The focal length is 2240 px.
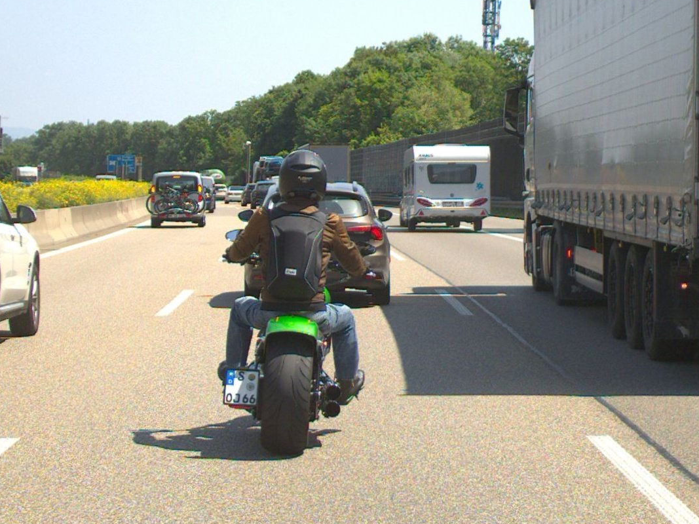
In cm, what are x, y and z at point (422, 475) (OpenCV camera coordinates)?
(38, 109, 1159)

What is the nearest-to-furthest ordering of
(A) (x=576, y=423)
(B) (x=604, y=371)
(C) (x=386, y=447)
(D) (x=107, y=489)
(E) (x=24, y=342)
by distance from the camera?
(D) (x=107, y=489) < (C) (x=386, y=447) < (A) (x=576, y=423) < (B) (x=604, y=371) < (E) (x=24, y=342)

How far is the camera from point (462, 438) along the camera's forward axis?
13150mm

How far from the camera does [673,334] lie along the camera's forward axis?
18.6 m

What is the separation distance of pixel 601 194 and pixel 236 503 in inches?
544

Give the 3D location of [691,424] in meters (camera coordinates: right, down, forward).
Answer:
(2.12, 1.00, 13.93)

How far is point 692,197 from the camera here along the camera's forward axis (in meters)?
17.1

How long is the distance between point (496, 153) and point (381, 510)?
55.8 metres

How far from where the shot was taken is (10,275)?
736 inches

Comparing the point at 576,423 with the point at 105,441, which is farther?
the point at 576,423

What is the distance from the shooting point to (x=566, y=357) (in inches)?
756

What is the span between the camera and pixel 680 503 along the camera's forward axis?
10.6m

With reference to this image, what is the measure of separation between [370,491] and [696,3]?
21.1 ft

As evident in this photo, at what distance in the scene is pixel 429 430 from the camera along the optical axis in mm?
13546

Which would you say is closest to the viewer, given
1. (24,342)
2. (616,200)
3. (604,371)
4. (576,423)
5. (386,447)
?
(386,447)

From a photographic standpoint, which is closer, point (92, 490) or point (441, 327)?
point (92, 490)

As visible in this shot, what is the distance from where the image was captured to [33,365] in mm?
18190

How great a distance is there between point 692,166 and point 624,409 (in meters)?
2.65

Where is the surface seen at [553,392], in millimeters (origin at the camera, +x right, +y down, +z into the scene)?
(1456, 919, 16016)

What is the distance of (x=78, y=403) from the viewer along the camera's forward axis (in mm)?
15117

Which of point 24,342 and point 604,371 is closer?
point 604,371

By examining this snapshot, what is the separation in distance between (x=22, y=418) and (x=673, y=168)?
20.6 ft

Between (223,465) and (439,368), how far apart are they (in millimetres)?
6325
